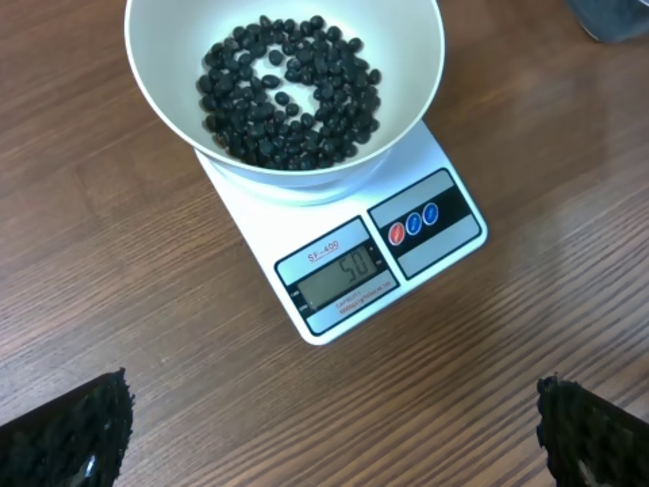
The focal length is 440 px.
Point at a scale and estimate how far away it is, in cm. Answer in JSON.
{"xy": [353, 238], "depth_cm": 29.5}
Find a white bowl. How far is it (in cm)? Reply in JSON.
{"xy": [173, 27], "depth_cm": 25.5}
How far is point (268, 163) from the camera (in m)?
0.270
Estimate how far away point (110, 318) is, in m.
0.285
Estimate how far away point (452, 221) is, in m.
0.310
